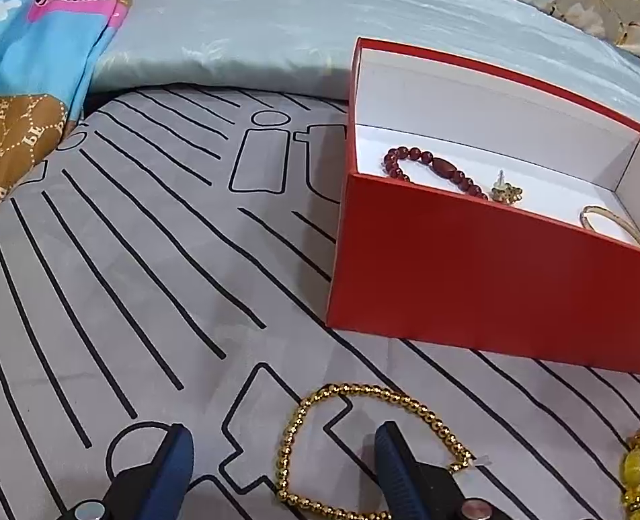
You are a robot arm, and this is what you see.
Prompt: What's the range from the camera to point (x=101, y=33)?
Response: 12.5 in.

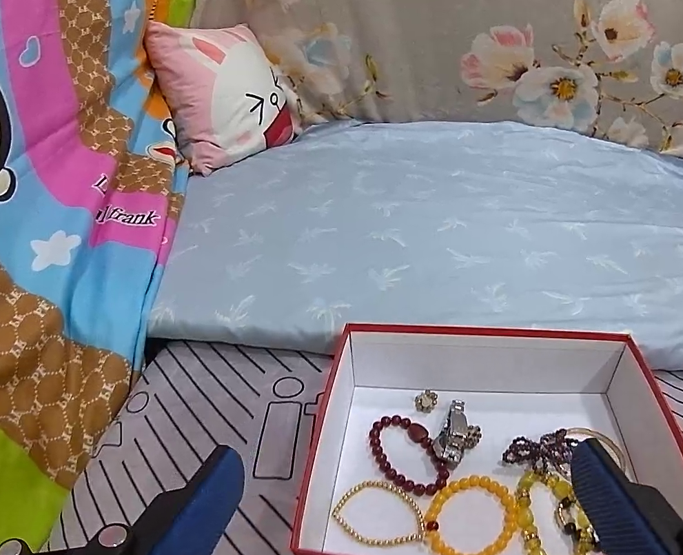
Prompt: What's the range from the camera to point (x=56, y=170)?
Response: 17.8 in.

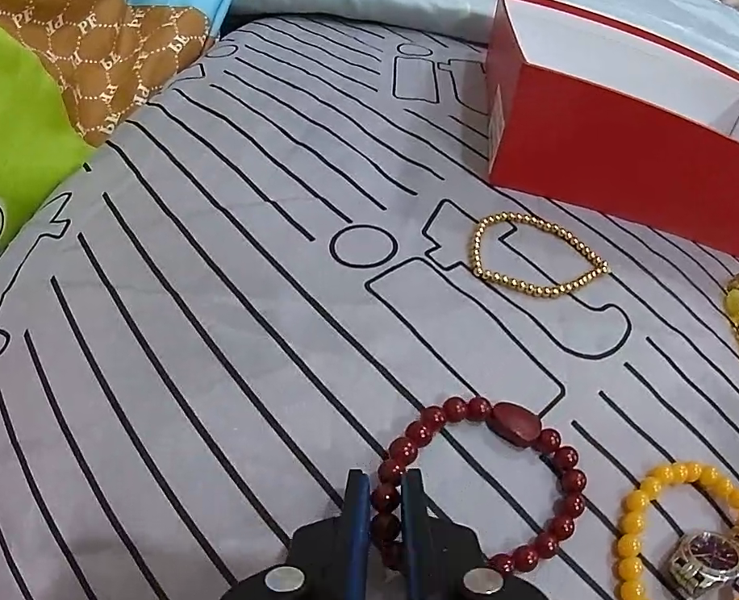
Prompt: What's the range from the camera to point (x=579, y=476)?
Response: 5.2 in.

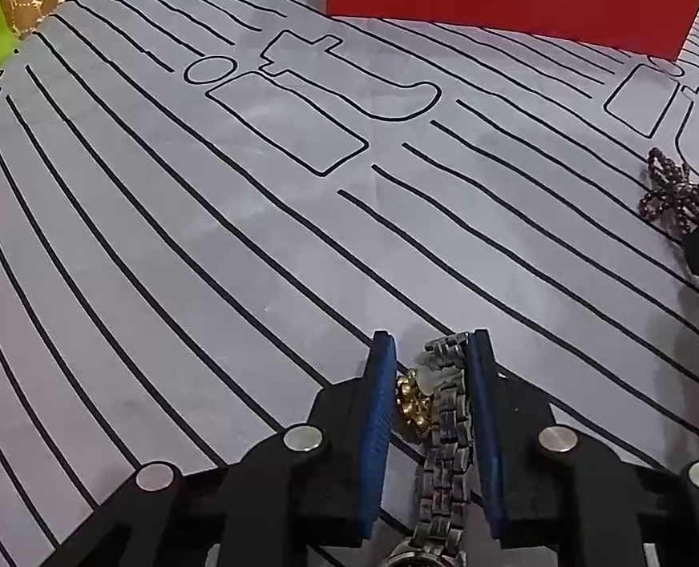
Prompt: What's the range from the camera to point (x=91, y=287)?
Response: 5.9 in.

